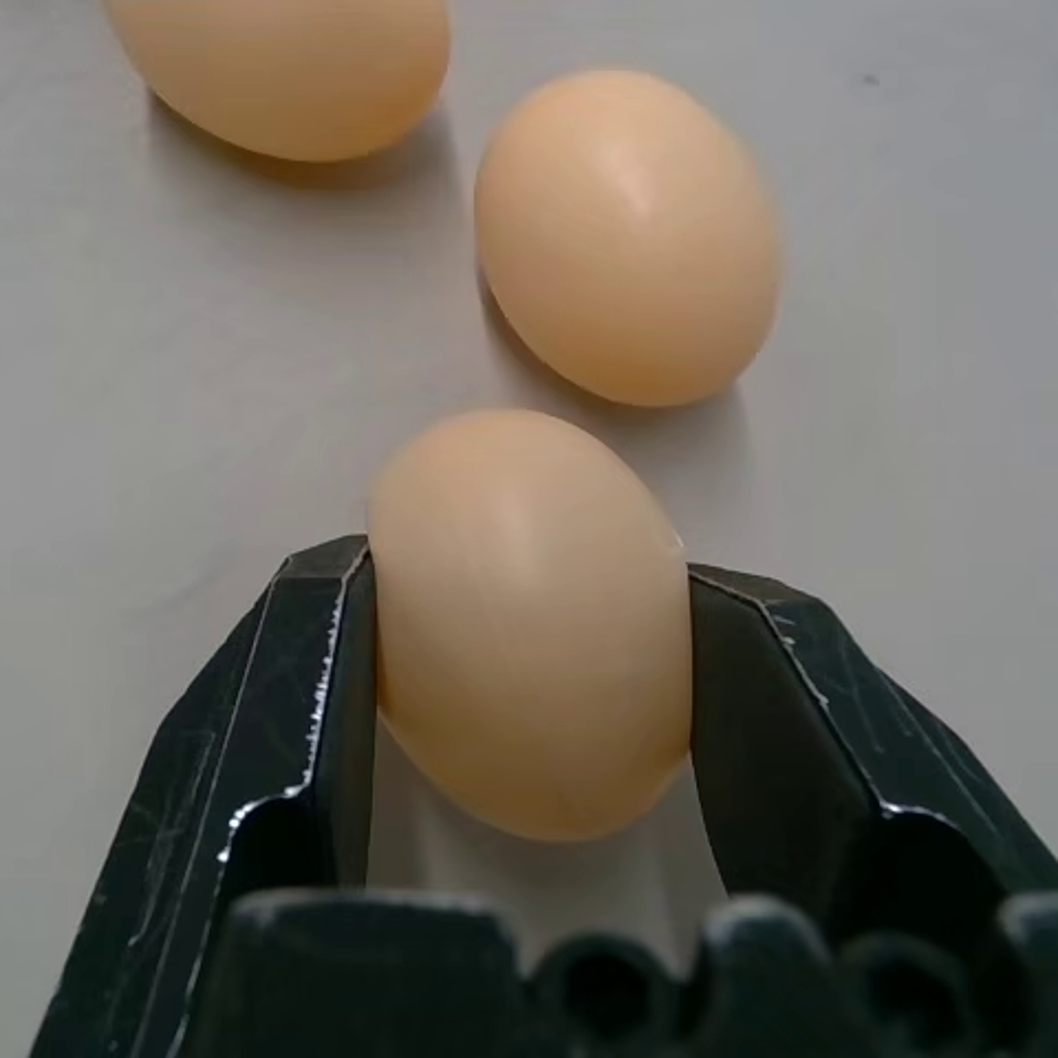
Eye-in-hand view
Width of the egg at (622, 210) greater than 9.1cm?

No

